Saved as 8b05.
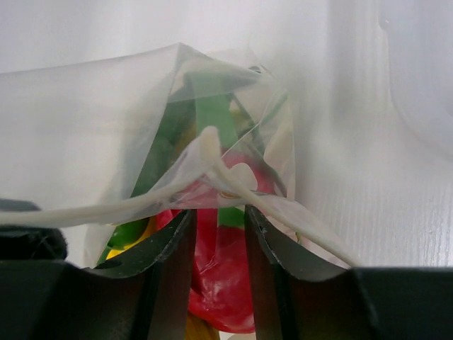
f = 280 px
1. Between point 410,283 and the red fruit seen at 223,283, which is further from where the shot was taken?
That's the red fruit seen at 223,283.
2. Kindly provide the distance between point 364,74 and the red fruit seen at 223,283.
I get 18.7 centimeters.
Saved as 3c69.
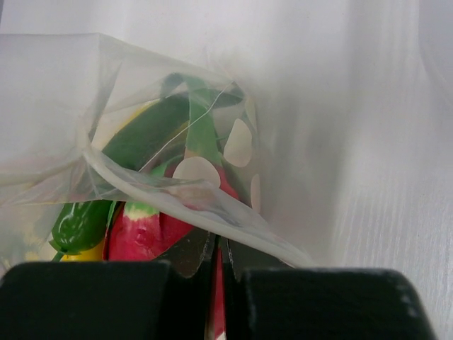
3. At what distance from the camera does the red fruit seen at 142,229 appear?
Depth: 14.6 centimeters.
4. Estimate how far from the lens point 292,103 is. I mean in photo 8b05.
Looks like 23.6 centimeters.
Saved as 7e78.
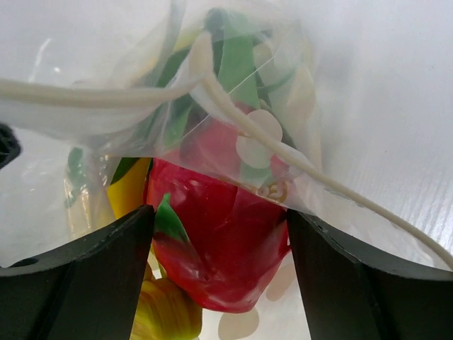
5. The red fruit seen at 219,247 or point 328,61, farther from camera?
Probably point 328,61.
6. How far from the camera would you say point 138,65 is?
Somewhere near 25.9 centimeters.
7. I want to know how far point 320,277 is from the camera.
Close to 10.1 centimeters.
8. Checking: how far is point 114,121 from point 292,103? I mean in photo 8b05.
Just about 20.7 centimeters.
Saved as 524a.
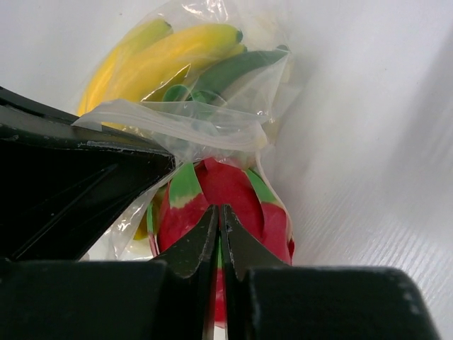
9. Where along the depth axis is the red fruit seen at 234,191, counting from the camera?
Its depth is about 16.1 centimeters.
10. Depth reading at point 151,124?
12.1 centimeters from the camera.
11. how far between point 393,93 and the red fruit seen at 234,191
Just about 15.3 centimeters.
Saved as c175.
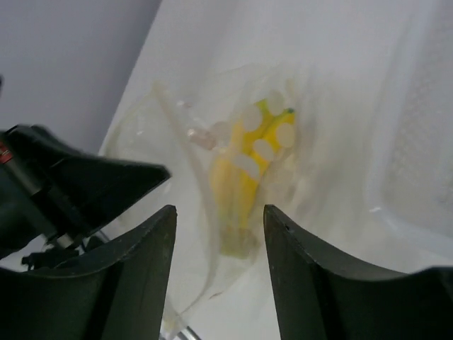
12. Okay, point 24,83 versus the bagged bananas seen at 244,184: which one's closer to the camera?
The bagged bananas seen at 244,184 is in front.
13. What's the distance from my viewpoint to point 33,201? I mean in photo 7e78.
Estimated at 31.3 centimeters.
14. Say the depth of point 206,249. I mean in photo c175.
About 42.6 centimeters.
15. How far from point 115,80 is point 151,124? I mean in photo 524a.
The distance is about 11.8 centimeters.
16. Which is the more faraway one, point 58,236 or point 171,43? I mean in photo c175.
Point 171,43 is the more distant one.
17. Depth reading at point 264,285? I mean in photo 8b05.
Point 264,285 sits about 8.0 centimeters away.
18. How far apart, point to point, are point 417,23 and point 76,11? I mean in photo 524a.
Roughly 36.2 centimeters.
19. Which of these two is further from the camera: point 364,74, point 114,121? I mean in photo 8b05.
Point 114,121 is the farther one.
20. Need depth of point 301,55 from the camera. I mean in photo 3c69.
Point 301,55 sits about 20.5 centimeters away.
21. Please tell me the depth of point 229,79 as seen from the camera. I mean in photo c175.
Looks like 48.1 centimeters.
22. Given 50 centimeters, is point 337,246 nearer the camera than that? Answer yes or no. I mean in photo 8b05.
yes
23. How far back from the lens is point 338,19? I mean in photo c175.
Approximately 38.2 centimeters.
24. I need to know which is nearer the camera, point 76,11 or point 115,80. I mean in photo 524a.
Should be point 115,80.
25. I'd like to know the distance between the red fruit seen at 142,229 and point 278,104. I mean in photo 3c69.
Roughly 13.4 centimeters.
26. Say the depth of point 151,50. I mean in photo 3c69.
28.5 centimeters.
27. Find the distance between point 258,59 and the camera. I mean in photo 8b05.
Roughly 25.4 centimeters from the viewpoint.
